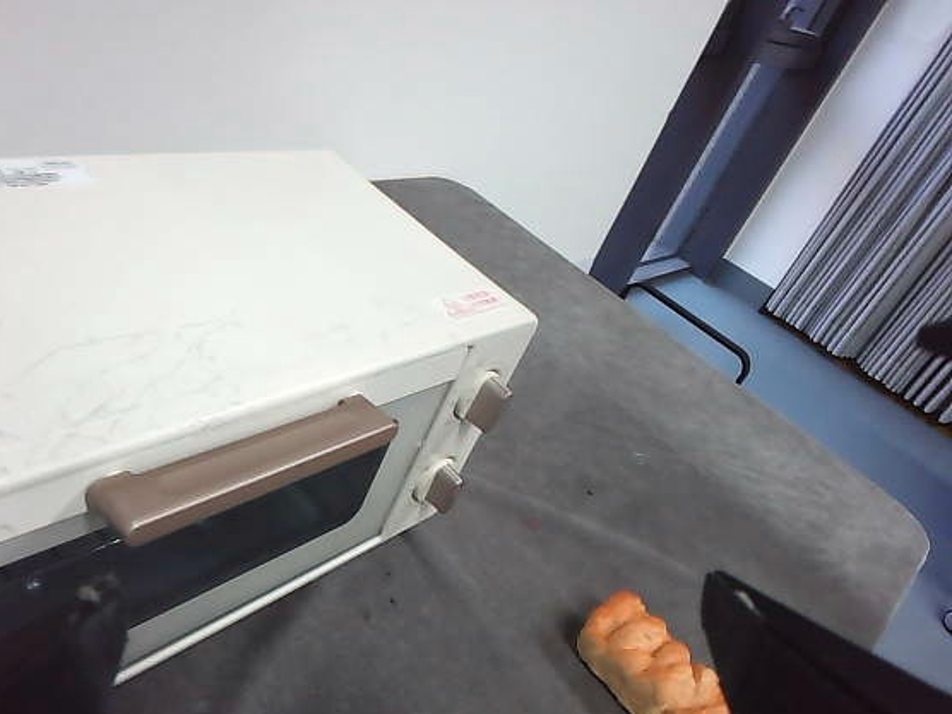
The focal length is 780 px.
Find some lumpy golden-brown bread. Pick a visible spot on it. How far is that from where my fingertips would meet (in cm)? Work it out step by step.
Where the fingertips would meet: pixel (423, 598), depth ~ 12.3 cm
Lumpy golden-brown bread: pixel (651, 668), depth ~ 49.9 cm
Forward = object depth - fingertip depth = 49.9 - 12.3 = 37.6 cm
Right of the fingertips ~ 14.9 cm
Down from the fingertips ~ 13.5 cm
Distance = sqrt(forward**2 + right**2 + down**2) = sqrt(37.6**2 + 14.9**2 + 13.5**2) = 42.6 cm
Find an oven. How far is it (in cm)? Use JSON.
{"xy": [166, 327], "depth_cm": 33.4}
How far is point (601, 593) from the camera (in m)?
0.60
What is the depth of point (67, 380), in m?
0.29
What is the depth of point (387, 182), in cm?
107.0
